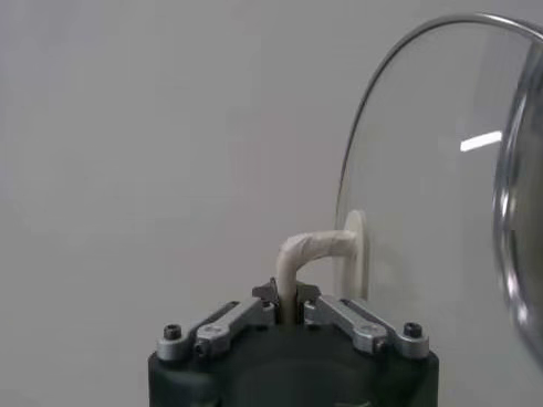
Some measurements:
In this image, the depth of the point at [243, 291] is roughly 533mm.
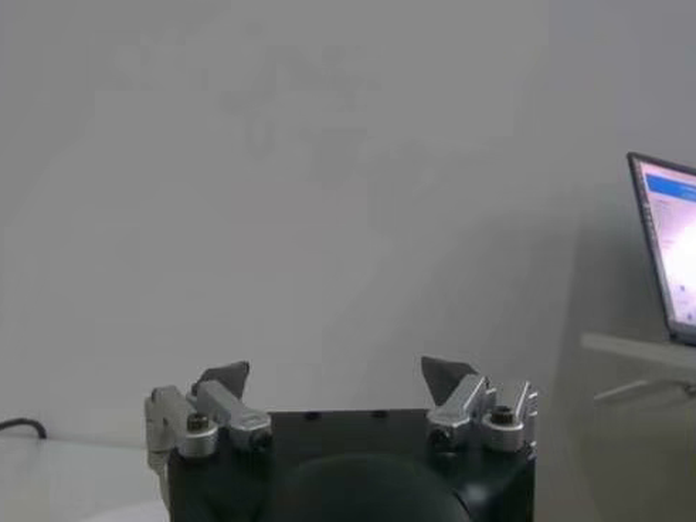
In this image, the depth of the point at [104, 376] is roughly 526mm.
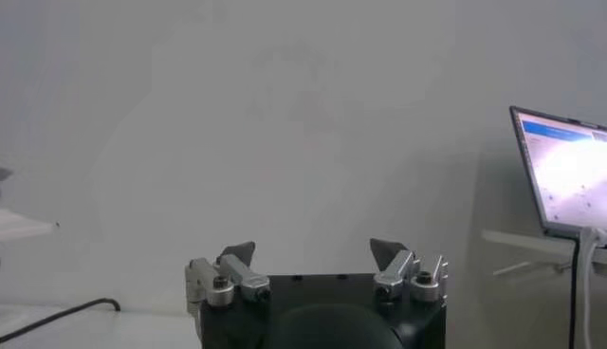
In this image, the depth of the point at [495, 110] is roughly 664mm.
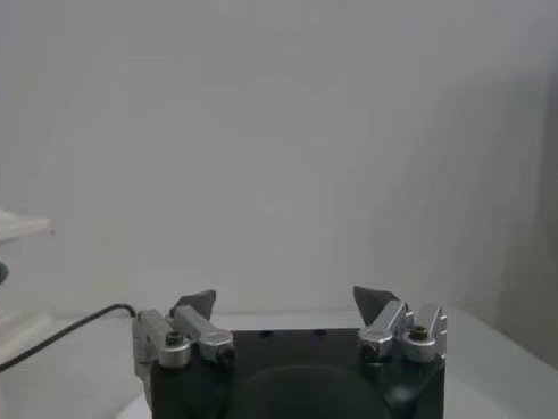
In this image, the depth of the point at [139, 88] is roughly 522mm.
